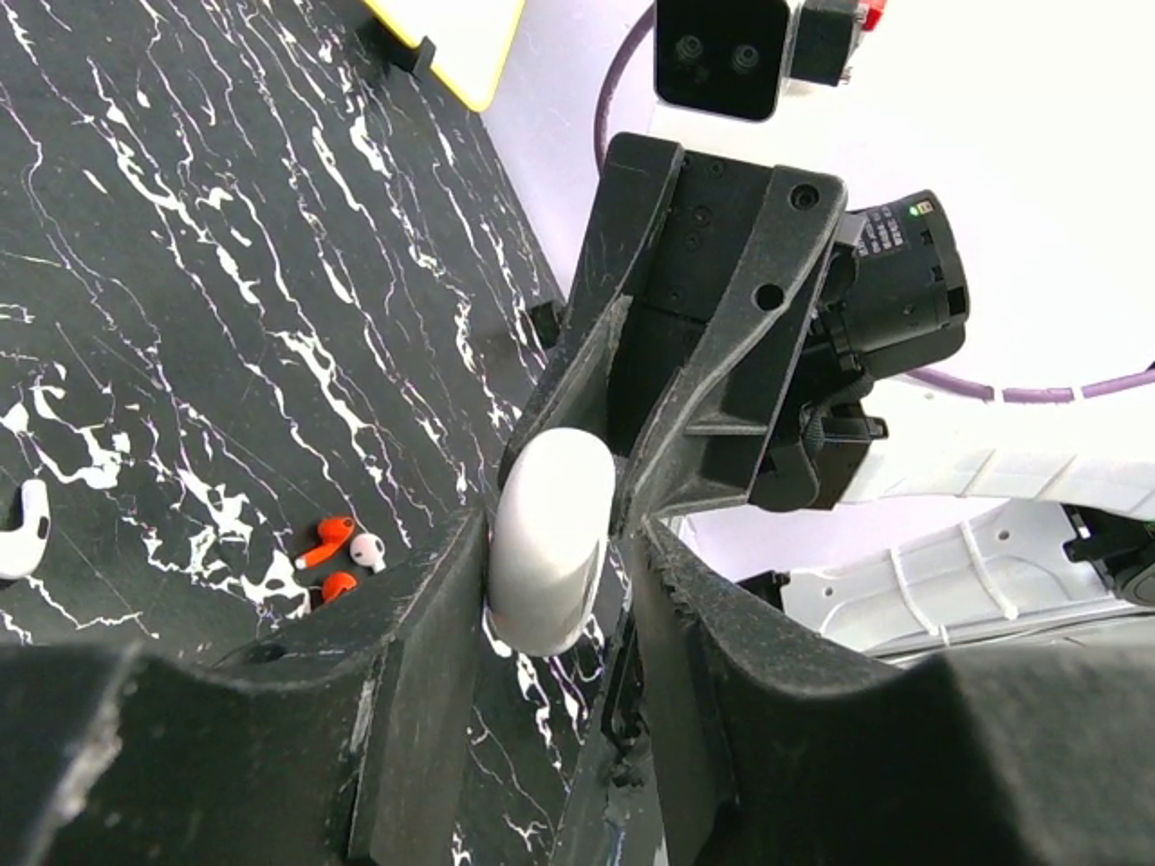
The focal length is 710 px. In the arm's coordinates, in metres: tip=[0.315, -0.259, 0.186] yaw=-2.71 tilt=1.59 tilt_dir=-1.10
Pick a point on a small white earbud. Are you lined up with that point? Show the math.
Small white earbud: at (367, 549)
Where the gripper would land if it went straight down: (555, 527)
Offset right in the picture ~ 0.100 m (measured in the arm's xy plane; from this camera angle, the point appears left of the landing spot)
Offset up in the picture ~ 0.103 m (measured in the arm's xy plane; from this camera angle, the point appears below the landing spot)
Picture right, in the arm's axes = (cos(yaw), sin(yaw)) = (cos(-2.71), sin(-2.71)) = (-0.908, -0.418)
Picture up, in the arm's axes = (-sin(yaw), cos(yaw)) = (0.418, -0.908)
Move = offset right * picture right + offset up * picture up = 0.100 * (-0.908, -0.418) + 0.103 * (0.418, -0.908) = (-0.048, -0.135) m
Goal = tip + move = (0.315, -0.259) + (-0.048, -0.135) = (0.267, -0.394) m
Length of the move = sqrt((-0.048)**2 + (-0.135)**2) = 0.143 m
Lined up (within 0.02 m)? 0.143 >= 0.02, so no
